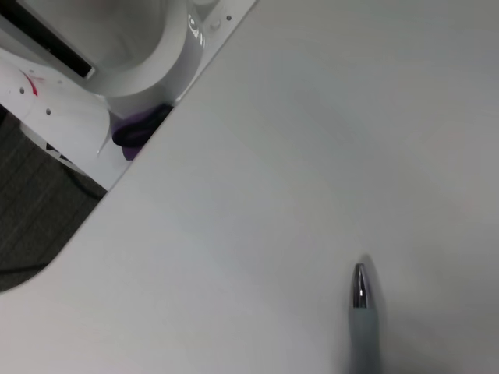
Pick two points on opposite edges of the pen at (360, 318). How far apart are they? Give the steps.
Actual size ≈ 1.1 cm
Edge pixels: (348, 318), (378, 318)
Size in the image = 378 - 348 = 30 px
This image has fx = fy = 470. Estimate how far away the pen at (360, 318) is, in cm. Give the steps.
Distance from the camera = focal length · actual size / size in the image = 470 · 1.1 / 30 = 17.2 cm
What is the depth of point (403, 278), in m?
0.19
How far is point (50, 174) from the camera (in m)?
1.03
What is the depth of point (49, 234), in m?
1.02
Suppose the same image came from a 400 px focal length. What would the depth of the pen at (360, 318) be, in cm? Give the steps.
Distance from the camera = focal length · actual size / size in the image = 400 · 1.1 / 30 = 14.7 cm
